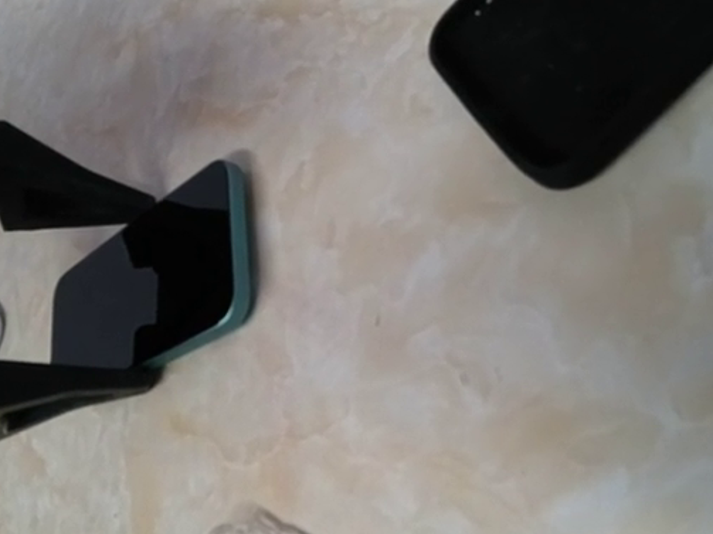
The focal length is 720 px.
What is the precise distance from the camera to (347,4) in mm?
269

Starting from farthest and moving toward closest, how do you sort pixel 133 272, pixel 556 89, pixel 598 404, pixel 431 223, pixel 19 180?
pixel 133 272 → pixel 19 180 → pixel 431 223 → pixel 556 89 → pixel 598 404

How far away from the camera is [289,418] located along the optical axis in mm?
235

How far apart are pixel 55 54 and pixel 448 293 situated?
0.378 metres

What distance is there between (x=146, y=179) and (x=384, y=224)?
0.504 feet

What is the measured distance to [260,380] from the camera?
249 millimetres

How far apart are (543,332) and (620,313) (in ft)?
0.069

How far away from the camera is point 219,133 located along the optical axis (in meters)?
0.304

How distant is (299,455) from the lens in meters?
0.228

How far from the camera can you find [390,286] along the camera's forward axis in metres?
0.221

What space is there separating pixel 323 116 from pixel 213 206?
2.15 inches

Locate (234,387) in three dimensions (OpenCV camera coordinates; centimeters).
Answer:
(-4.4, 4.4, 25.7)

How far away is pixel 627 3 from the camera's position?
186 millimetres

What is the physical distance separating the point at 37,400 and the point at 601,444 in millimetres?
196

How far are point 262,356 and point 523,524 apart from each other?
112 millimetres

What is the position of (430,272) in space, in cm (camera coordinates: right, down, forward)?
(2.2, 0.2, 21.3)

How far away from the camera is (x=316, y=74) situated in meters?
0.270

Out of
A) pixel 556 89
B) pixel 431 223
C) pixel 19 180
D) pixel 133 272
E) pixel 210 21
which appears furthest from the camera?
pixel 210 21

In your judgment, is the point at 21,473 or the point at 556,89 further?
the point at 21,473

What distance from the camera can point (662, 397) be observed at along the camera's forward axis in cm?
16.0

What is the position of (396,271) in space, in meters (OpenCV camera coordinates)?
(0.012, 0.001, 0.222)

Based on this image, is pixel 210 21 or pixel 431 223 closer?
pixel 431 223

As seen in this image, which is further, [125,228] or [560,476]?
[125,228]
